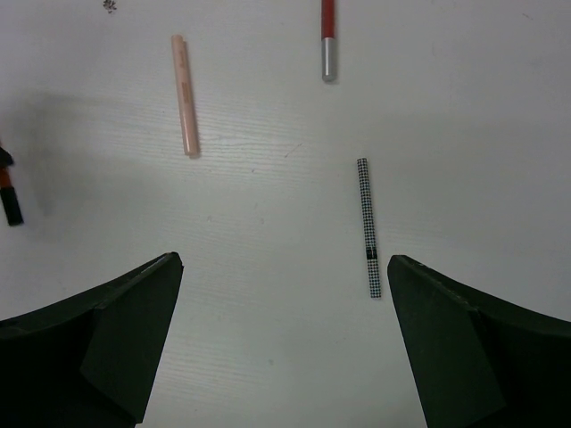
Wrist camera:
Suppose the gripper picks items starting from the bottom of the frame and working up. Which of the red pencil at x=330, y=53 or the grey checked pencil at x=361, y=162 does it pick second?
Answer:
The red pencil.
Splitting the photo into two halves along a vertical line through the gripper, is the grey checked pencil at x=361, y=162 missing from the left or right part?
Answer:
Left.
Printing this photo line by line beginning at the top, would the red pencil at x=330, y=53 start printing earlier than the grey checked pencil at x=361, y=162?
Answer:
Yes.
